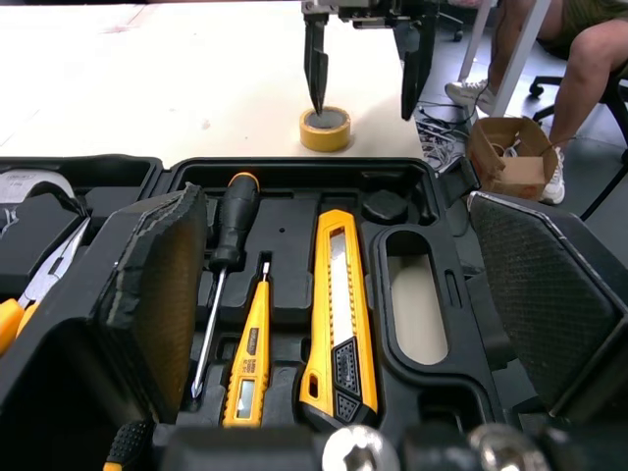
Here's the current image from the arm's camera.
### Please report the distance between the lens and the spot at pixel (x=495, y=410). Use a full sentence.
From the lens, the spot at pixel (x=495, y=410) is about 15.8 cm away.

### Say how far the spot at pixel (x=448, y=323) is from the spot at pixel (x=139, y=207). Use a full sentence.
The actual distance between the spot at pixel (x=448, y=323) and the spot at pixel (x=139, y=207) is close to 15.9 cm.

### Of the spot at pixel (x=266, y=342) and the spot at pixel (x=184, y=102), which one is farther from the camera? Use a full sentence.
Of the spot at pixel (x=184, y=102) and the spot at pixel (x=266, y=342), the one with the larger depth is the spot at pixel (x=184, y=102).

